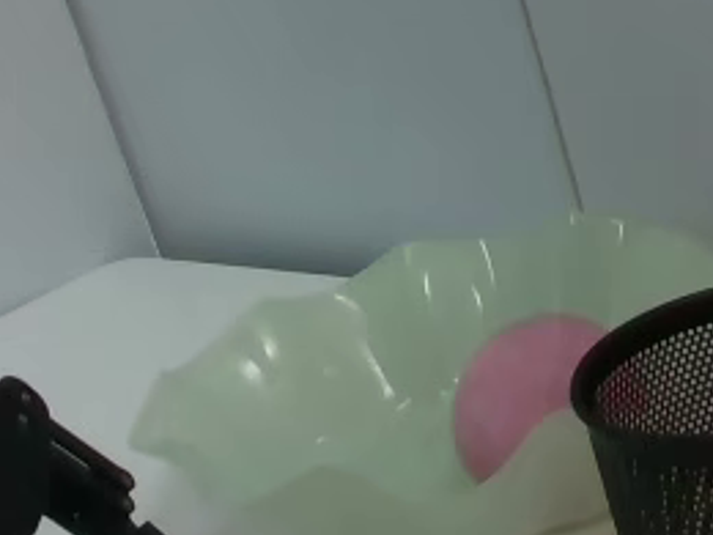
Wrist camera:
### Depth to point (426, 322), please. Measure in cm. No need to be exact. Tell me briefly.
In this image, the depth of point (426, 322) is roughly 68 cm.

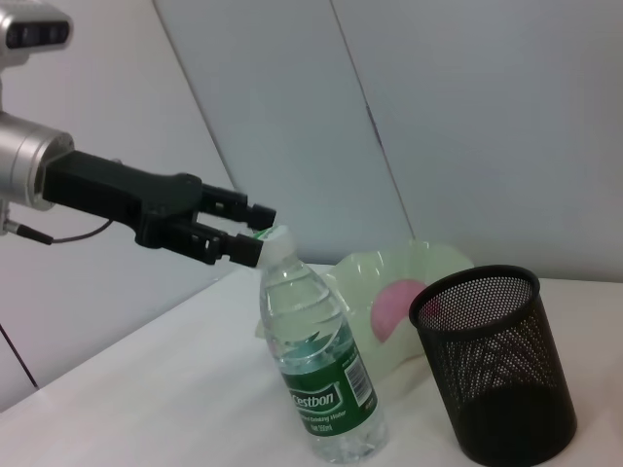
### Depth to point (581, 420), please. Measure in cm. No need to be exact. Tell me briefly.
In this image, the depth of point (581, 420) is roughly 39 cm.

